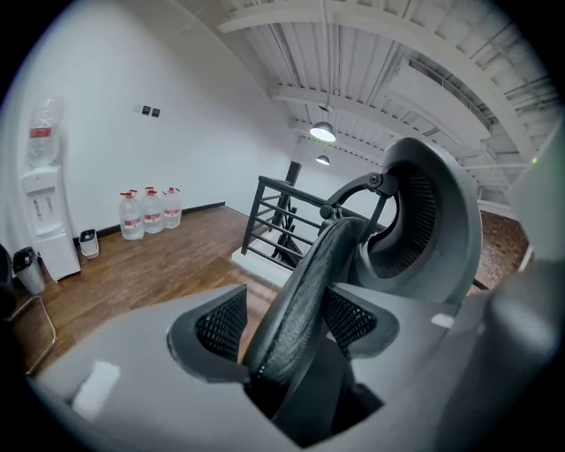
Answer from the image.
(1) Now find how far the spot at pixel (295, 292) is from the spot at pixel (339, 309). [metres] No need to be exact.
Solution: approximately 0.03 m
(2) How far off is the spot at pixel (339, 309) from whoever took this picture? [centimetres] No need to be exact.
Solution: approximately 7 cm
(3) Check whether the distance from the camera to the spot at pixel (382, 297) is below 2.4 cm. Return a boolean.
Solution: false
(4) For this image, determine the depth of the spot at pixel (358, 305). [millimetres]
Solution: approximately 54 mm
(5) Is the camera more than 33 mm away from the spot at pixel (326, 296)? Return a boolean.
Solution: true
